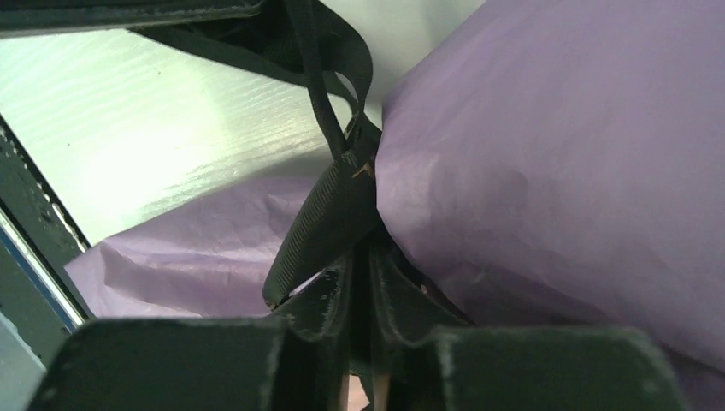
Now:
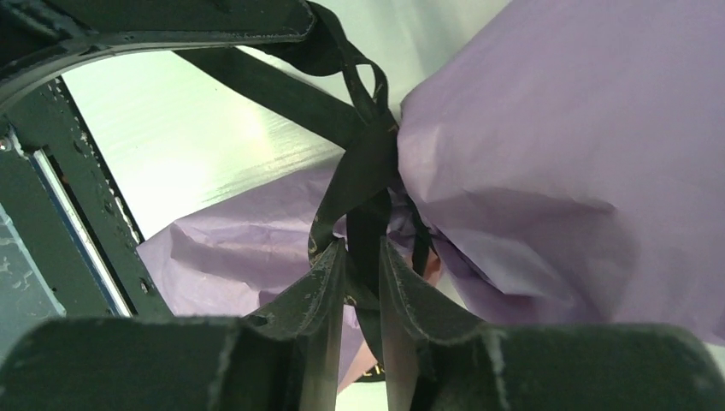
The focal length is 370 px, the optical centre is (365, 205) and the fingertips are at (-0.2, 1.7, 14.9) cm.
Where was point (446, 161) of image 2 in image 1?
[439, 204]
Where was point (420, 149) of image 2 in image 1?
[406, 184]
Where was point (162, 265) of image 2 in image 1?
[96, 291]
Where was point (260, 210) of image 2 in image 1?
[208, 233]
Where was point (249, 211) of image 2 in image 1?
[194, 235]
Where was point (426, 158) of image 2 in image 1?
[414, 198]
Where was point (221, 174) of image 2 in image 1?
[167, 177]
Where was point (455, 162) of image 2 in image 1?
[449, 206]
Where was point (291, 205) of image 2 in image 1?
[246, 230]
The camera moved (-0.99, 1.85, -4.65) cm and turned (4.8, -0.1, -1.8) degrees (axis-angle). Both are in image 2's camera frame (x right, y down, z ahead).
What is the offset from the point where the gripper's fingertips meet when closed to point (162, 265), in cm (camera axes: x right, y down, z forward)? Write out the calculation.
Match in image 1: (96, 291)
Lens distortion: small
Corrected for the turn = (96, 291) rotated by (-4.8, 0.1, 1.8) degrees = (88, 315)
Parallax in x = 88 - 162 = -74 px
Pixels from centre = 88 - 365 = -277 px
Depth = (focal length × move right - pixels from centre × move ahead) / parallax = (370 × (-0.99) - (-277) × (-4.65)) / (-74) = (-366.3 - 1288.05) / (-74) = -1654.35 / (-74) = 22.4 cm
Right of the camera ≈ -12.5 cm
Down from the camera ≈ 3.6 cm
From the fingertips = (right, down, depth) - fingertips = (-12.5, 3.6, 22.4) - (-0.2, 1.7, 14.9) = (-12.3, 1.9, 7.5) cm
Would the fingertips close on that exact spot? no
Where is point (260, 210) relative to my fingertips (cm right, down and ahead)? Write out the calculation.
Match in image 1: (208, 233)
Lens distortion: small
Corrected for the turn = (208, 233) rotated by (-4.8, 0.1, 1.8) degrees = (206, 259)
Parallax in x = 206 - 260 = -54 px
Pixels from centre = 206 - 365 = -159 px
Depth = (focal length × move right - pixels from centre × move ahead) / parallax = (370 × (-0.99) - (-159) × (-4.65)) / (-54) = (-366.3 - 739.35) / (-54) = -1105.65 / (-54) = 20.5 cm
Right of the camera = (x - centre x) × depth / focal length = (260 - 365) × 20.5 / 370 = -5.8 cm
Down from the camera = (y - centre y) × depth / focal length = (210 - 205) × 20.5 / 370 = 0.3 cm
From the fingertips = (right, down, depth) - fingertips = (-5.8, 0.3, 20.5) - (-0.2, 1.7, 14.9) = (-5.6, -1.4, 5.6) cm
Would the fingertips close on that exact spot? no
